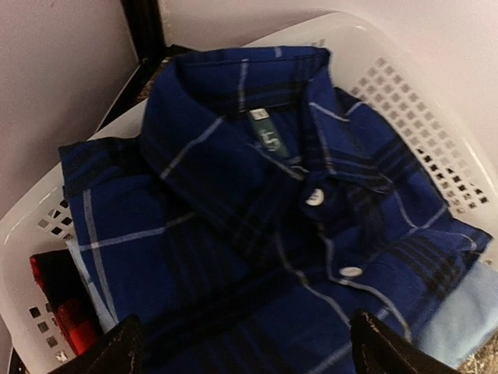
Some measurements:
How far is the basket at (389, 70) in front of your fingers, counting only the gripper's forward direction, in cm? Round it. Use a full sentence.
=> The forward distance from the fingertips along the tool axis to the basket at (389, 70) is 15 cm.
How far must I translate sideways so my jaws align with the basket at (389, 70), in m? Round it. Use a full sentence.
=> The arm's lateral step to align the jaws with the basket at (389, 70) is 0.12 m to the right.
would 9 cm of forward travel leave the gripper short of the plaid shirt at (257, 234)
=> No.
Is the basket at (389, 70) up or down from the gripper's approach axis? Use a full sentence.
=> In the gripper's frame, pointing straight at the basket at (389, 70) requires the gripper to move up.
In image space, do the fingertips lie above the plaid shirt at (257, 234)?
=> No.
